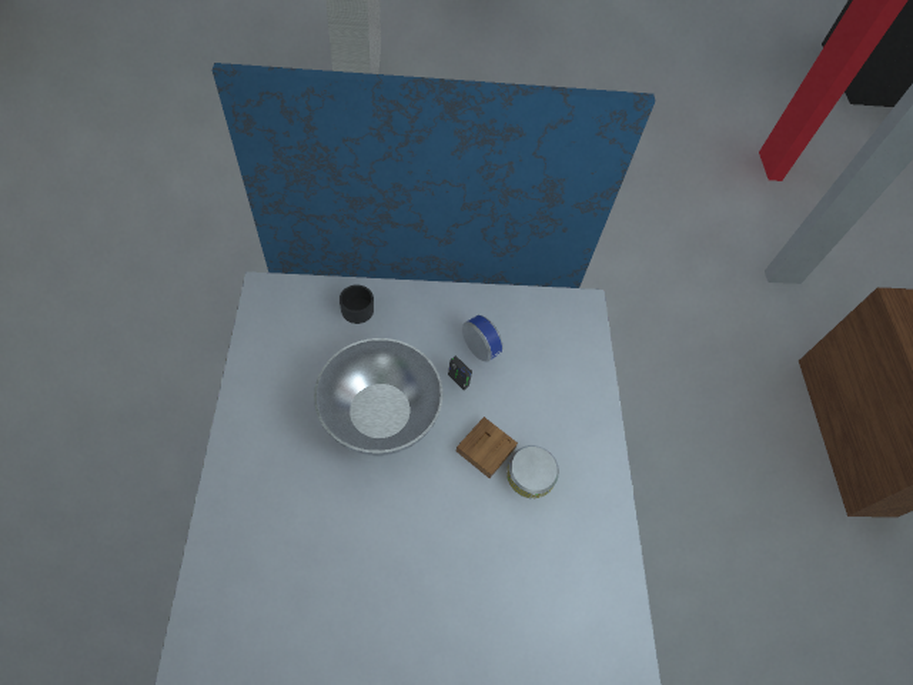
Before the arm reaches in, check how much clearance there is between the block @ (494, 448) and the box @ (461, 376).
6.9 cm

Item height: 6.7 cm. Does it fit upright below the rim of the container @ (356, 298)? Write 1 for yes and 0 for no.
0

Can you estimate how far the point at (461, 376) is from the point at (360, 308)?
25.5 cm

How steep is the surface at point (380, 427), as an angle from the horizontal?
0°

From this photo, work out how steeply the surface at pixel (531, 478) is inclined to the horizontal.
0°

